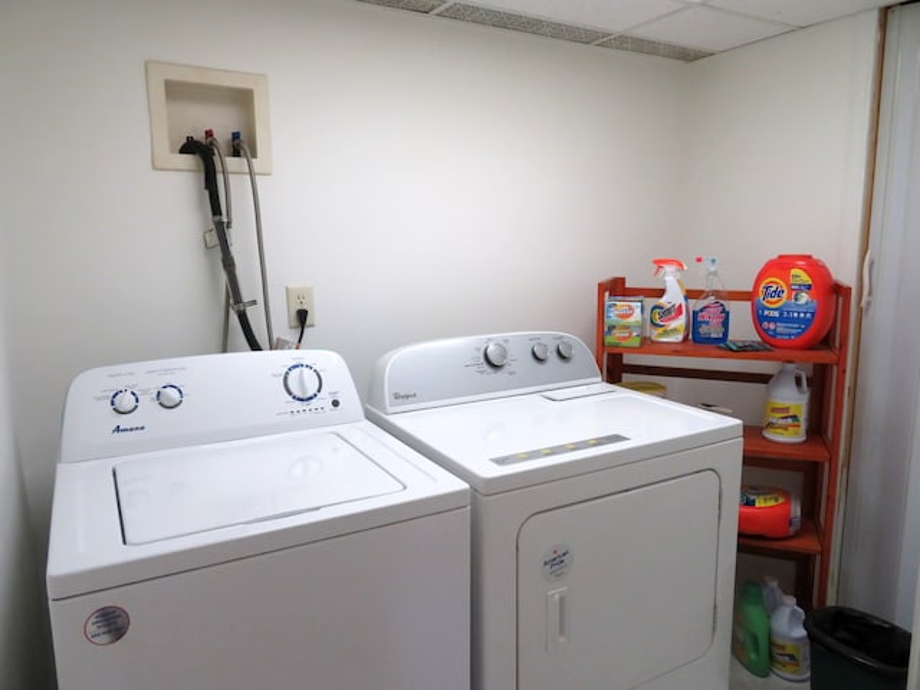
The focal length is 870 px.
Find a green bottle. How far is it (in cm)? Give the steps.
Pixel: (752, 631)
Endpoints: (748, 582), (755, 674)
Size in pixels = √((755 − 748)² + (674 − 582)²) = 92 px
Actual size ≈ 25.0 cm
Distance from the camera = focal length × actual size ÷ size in pixels = 870 × 25.0 ÷ 92 = 236.4 cm
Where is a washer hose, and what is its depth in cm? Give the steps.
Pixel: (222, 235)
Endpoints: (194, 138), (253, 350)
Size in pixels = √((253 − 194)² + (350 − 138)²) = 220 px
Actual size ≈ 50.1 cm
Distance from the camera = focal length × actual size ÷ size in pixels = 870 × 50.1 ÷ 220 = 198.1 cm
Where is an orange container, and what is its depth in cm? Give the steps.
Pixel: (794, 301)
Endpoints: (788, 347), (799, 255)
Size in pixels = √((799 − 788)² + (347 − 255)²) = 93 px
Actual size ≈ 23.5 cm
Distance from the camera = focal length × actual size ÷ size in pixels = 870 × 23.5 ÷ 93 = 219.8 cm
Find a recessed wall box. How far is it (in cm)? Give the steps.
Pixel: (207, 111)
Endpoints: (148, 99), (268, 128)
Size in pixels = √((268 − 148)² + (128 − 99)²) = 123 px
Actual size ≈ 28.6 cm
Distance from the camera = focal length × actual size ÷ size in pixels = 870 × 28.6 ÷ 123 = 202.3 cm
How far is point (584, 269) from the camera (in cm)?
262.1
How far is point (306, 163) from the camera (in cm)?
213.0
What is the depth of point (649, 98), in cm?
266.5
